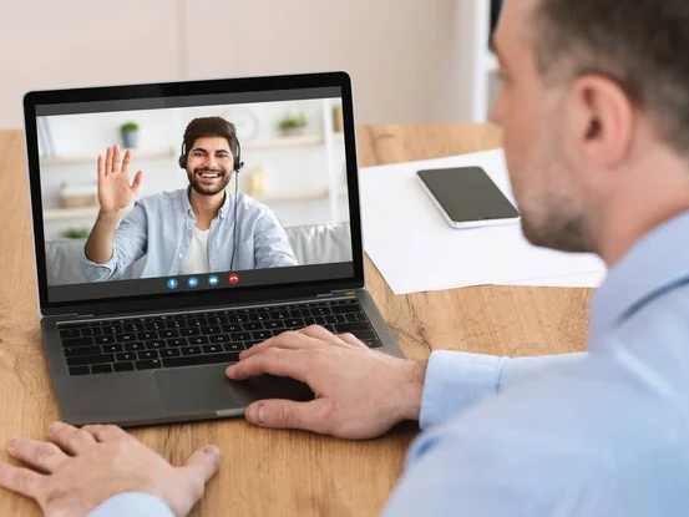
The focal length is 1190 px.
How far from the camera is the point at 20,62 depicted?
11.2ft

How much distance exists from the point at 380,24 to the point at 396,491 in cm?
281

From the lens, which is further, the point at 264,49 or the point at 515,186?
the point at 264,49

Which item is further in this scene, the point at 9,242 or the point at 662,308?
the point at 9,242

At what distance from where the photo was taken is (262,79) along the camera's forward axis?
1.42m

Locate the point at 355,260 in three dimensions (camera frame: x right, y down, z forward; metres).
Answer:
(0.01, 0.00, 1.45)

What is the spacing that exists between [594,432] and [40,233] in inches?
32.2

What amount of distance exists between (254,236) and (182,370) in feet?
0.66

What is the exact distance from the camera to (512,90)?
0.94 metres

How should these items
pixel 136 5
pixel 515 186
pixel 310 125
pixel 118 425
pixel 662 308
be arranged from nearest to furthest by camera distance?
pixel 662 308 → pixel 515 186 → pixel 118 425 → pixel 310 125 → pixel 136 5

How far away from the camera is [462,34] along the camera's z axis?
11.3 ft

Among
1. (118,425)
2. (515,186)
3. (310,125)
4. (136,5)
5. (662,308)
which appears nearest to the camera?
(662,308)

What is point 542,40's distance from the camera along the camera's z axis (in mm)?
880

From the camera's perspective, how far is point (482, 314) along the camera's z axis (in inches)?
57.7

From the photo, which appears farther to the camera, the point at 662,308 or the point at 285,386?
the point at 285,386

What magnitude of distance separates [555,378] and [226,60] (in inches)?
112

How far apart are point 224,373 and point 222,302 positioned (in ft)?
0.50

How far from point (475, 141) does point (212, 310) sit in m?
0.73

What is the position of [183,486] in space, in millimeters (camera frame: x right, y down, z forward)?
(-147, 209, 1089)

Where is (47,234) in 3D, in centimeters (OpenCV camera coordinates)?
(-34, -3, 137)

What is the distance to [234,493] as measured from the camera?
1.11 metres

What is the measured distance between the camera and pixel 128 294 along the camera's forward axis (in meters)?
1.40

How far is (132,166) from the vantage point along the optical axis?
1371 millimetres
